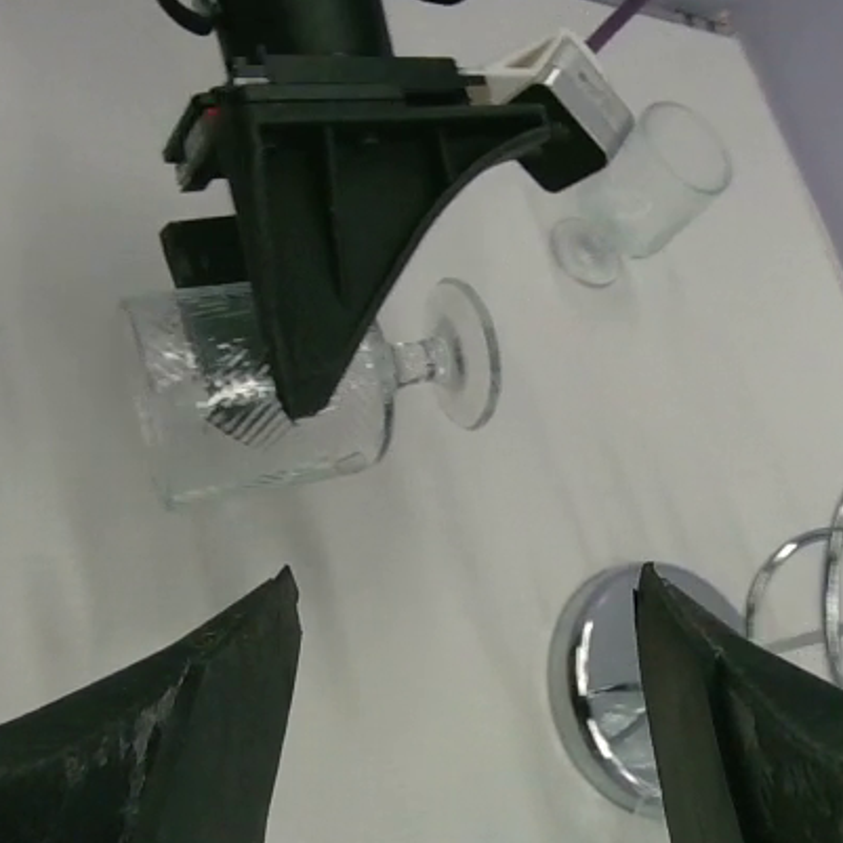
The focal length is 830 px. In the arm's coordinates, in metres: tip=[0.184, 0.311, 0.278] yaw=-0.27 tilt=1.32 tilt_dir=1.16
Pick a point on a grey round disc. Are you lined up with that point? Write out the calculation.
Grey round disc: pixel (600, 711)
Spot straight below the gripper: (206, 751)
Offset right in the image ≈ 0.197 m
Offset up in the image ≈ 0.027 m
Image right, in the arm's axes = (cos(yaw), sin(yaw)) = (cos(-0.27), sin(-0.27)) = (0.964, -0.267)
Image up, in the arm's axes = (-sin(yaw), cos(yaw)) = (0.267, 0.964)
Move = offset right · image right + offset up · image up = 0.197 · (0.964, -0.267) + 0.027 · (0.267, 0.964) = (0.197, -0.027) m
Goal = tip + move = (0.184, 0.311) + (0.197, -0.027) = (0.381, 0.284) m
Length of the move = √(0.197² + (-0.027)²) = 0.199 m
Lined up (within 0.02 m)? 0.199 ≥ 0.02, so no
